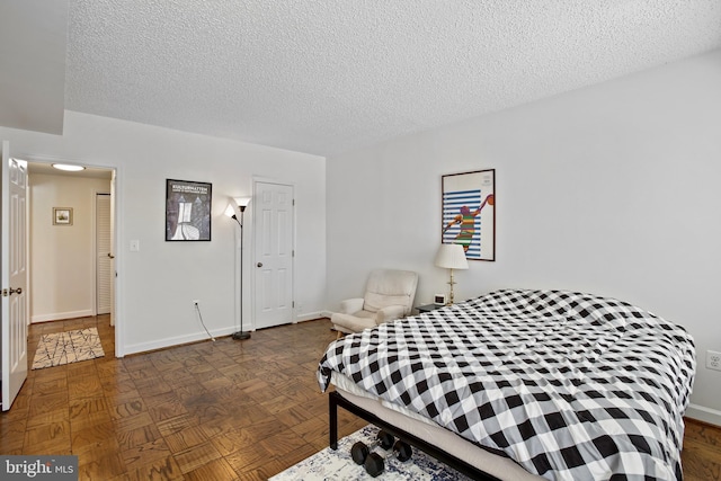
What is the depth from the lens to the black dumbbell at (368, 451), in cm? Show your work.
Opposite edges: (350, 449), (396, 449)
Physical size parallel to the image plane ≈ 26.3 cm
Size in pixels = 396 - 350 = 46 px
Focal length ≈ 360 px
Distance from the camera = focal length · physical size / size in pixels = 360 · 26.3 / 46 = 205.8 cm
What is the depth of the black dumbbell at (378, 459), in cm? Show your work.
Opposite edges: (364, 469), (410, 444)
Physical size parallel to the image plane ≈ 28.1 cm
Size in pixels = √((410 - 364)² + (469 - 444)²) = 52 px
Distance from the camera = focal length · physical size / size in pixels = 360 · 28.1 / 52 = 194.5 cm
